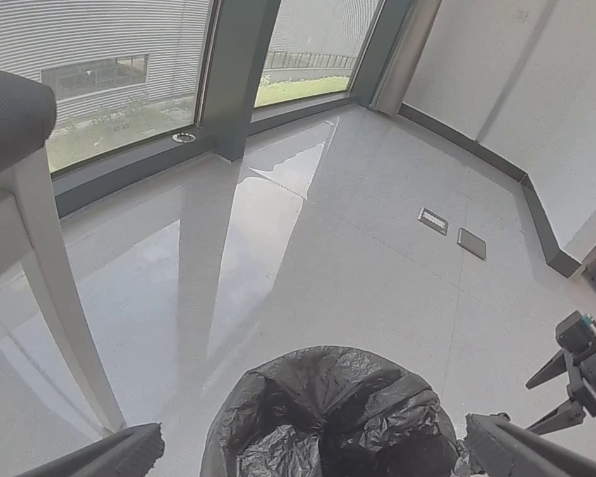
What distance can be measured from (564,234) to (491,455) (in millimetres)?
1633

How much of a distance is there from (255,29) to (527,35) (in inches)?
80.14

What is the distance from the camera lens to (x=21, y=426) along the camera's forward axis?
33.0 centimetres

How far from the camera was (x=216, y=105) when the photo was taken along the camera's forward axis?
0.97 meters

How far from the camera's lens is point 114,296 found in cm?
54.9

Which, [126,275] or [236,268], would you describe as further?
[236,268]

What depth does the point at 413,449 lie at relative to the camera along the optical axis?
11.00 inches

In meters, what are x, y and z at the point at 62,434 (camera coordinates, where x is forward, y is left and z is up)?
(0.347, 0.332, -0.267)

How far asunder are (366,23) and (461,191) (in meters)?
1.21

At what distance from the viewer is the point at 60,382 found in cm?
40.0

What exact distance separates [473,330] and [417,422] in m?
0.59

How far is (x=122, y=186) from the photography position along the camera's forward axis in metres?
0.77

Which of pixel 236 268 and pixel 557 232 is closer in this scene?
pixel 236 268

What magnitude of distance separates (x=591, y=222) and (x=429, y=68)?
1590 millimetres

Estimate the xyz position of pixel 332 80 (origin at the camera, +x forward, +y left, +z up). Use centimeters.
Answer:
(188.1, -20.7, 95.9)

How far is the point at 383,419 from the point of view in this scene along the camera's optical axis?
0.950 feet

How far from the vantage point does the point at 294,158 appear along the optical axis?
1.20 meters

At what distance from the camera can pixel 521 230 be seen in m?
1.42

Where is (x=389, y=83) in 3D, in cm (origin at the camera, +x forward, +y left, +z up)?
(203.8, -60.5, 104.4)

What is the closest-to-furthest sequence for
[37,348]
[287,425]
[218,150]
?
[287,425]
[37,348]
[218,150]

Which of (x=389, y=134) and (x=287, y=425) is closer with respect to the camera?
(x=287, y=425)

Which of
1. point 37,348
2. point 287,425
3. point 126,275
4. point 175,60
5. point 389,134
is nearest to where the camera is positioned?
point 287,425

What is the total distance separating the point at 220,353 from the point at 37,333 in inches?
12.49
